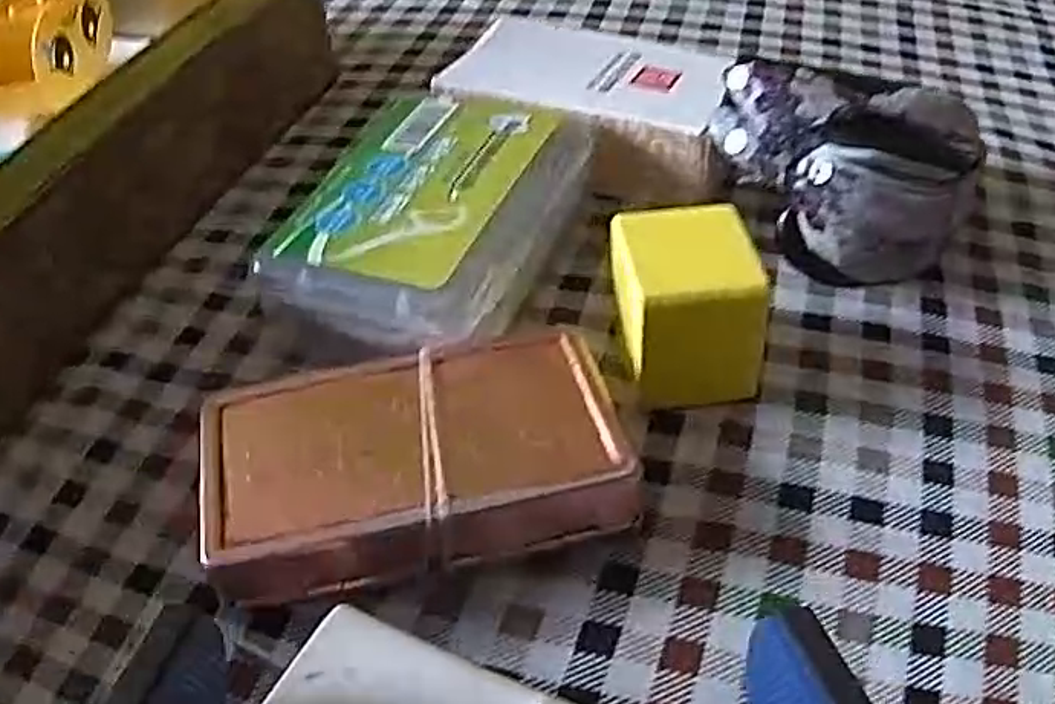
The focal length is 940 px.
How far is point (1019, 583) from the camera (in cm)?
14.4
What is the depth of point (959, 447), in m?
0.167
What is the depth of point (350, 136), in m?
0.270
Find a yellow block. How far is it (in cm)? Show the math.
Location: (687, 270)
Opposite edges: (684, 208), (702, 405)
Size in the image = √((702 - 684)² + (405 - 208)²) = 198 px
True size ≈ 3.8 cm
Distance = focal length · true size / size in the image = 940 · 3.8 / 198 = 18.0 cm
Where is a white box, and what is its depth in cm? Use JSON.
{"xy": [653, 97], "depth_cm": 22.3}
